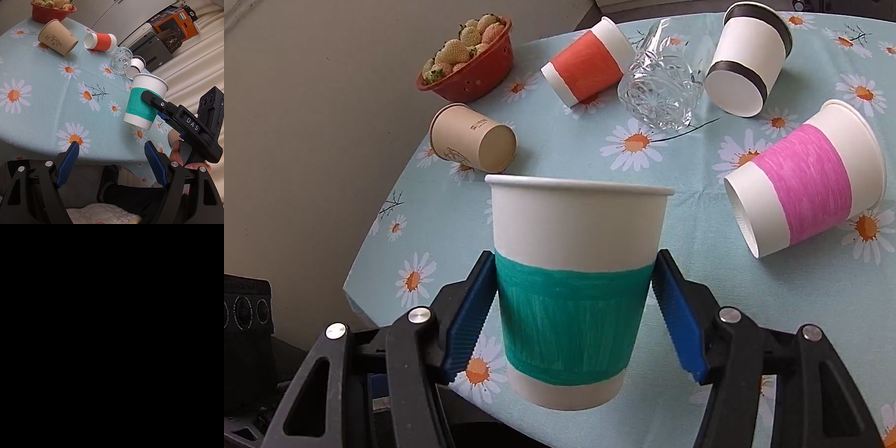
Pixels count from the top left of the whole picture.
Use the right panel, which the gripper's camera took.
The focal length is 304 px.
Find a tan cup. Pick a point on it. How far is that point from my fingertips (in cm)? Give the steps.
Where the fingertips would meet: at (574, 265), depth: about 12.9 cm
Tan cup: at (472, 143), depth: about 28.9 cm
Forward = object depth - fingertip depth = 28.9 - 12.9 = 16.0 cm
Right of the fingertips: about -10.0 cm
Down from the fingertips: about -7.5 cm
Total distance = sqrt(forward^2 + right^2 + down^2) = sqrt(16.0^2 + (-10.0)^2 + (-7.5)^2) = 20.3 cm
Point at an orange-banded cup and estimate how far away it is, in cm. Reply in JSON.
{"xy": [586, 63], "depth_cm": 29.2}
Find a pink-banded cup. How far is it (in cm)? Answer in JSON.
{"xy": [808, 177], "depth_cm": 12.2}
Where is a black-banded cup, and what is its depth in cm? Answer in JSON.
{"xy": [749, 61], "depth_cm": 19.6}
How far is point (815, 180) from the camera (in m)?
0.119
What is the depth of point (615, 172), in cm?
25.8
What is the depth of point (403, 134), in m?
0.683
